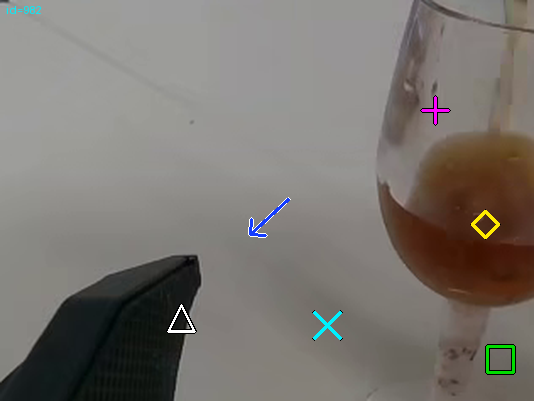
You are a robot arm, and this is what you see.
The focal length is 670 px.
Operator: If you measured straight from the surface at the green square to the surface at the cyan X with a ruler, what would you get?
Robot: About 7.8 cm, straight-line.
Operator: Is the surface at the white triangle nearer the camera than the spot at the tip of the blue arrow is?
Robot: yes
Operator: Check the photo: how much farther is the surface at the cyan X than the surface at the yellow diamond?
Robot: 13.3 cm farther.
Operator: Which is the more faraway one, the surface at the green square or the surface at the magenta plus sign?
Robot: The surface at the green square is further away.
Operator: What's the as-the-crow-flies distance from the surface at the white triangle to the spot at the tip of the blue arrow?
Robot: I'd say 26.4 cm.
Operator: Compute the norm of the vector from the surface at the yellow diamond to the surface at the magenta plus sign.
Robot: Somewhere around 3.2 cm.
